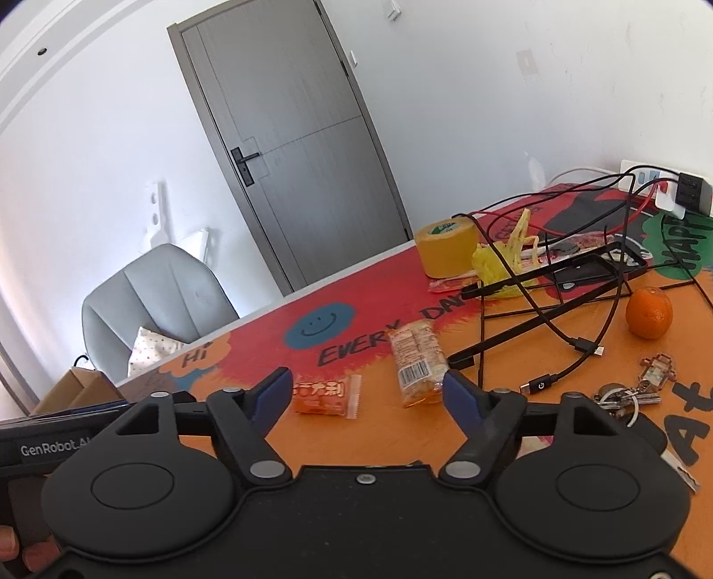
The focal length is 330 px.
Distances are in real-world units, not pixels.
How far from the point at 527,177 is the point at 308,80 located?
142.3 centimetres

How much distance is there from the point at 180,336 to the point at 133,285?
22.7cm

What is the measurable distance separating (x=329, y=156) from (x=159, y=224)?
103.7cm

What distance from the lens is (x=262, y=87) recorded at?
1522mm

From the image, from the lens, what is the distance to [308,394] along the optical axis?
26.7 centimetres

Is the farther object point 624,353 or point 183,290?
point 183,290

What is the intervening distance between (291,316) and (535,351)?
329mm

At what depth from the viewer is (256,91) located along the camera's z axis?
152.5cm

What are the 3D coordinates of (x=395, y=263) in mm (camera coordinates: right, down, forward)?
(42, -45, 491)

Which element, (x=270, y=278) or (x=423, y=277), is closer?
(x=423, y=277)

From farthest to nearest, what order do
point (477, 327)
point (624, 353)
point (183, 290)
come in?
point (183, 290), point (477, 327), point (624, 353)

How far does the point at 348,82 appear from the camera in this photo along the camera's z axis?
1.617 metres

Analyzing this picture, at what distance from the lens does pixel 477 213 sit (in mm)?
539

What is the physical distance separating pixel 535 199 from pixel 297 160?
1.505m

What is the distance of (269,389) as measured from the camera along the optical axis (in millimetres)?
112

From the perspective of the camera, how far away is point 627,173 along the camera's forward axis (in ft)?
1.140

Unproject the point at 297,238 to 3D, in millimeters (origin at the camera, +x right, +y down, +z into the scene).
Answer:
(-402, -324, 1904)

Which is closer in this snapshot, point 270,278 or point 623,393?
point 623,393

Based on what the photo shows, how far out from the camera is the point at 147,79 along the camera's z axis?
1.304m

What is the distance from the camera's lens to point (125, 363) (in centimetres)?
75.8

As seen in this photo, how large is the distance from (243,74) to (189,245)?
1.020 meters

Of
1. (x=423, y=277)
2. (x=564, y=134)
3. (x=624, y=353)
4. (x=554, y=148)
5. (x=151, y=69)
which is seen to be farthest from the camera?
(x=151, y=69)

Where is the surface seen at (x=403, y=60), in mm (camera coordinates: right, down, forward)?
(136, -862, 1010)
